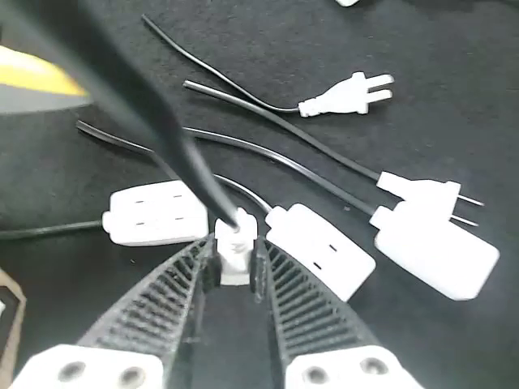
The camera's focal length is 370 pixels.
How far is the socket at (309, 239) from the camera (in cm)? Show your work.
Physical size ≈ 5.5 cm
Edges: (273, 210), (362, 282)
Size in pixels = √((362 - 273)² + (282 - 210)²) = 114 px
Depth = focal length · physical size / size in pixels = 370 · 5.5 / 114 = 17.9 cm
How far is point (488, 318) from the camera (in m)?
0.190
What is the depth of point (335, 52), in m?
0.229
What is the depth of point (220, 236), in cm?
12.3
